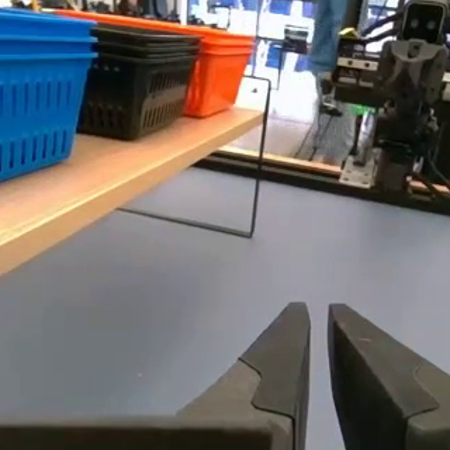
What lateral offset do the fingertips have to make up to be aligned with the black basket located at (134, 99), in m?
0.098 m left
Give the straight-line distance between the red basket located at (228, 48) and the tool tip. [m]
About 0.344 m
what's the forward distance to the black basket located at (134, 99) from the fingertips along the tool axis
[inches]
About 8.2 in
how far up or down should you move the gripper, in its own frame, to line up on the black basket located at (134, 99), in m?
0.046 m up
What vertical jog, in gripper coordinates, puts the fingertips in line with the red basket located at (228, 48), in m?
0.084 m up
